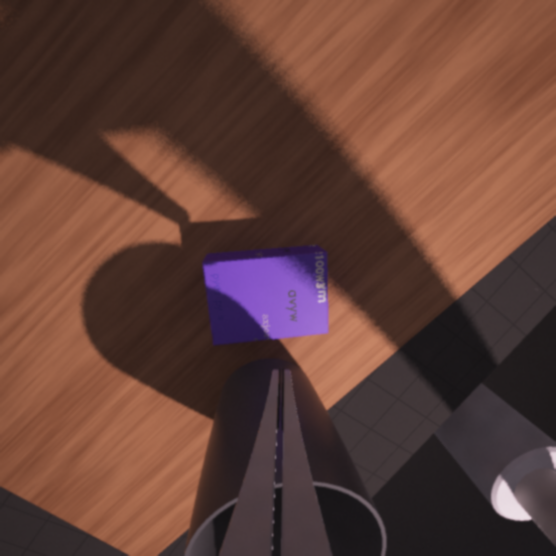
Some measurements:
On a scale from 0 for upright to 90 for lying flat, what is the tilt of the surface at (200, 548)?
3 deg
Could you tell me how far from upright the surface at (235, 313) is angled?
90 deg
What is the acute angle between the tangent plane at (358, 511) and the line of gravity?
3 deg
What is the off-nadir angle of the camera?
17 deg
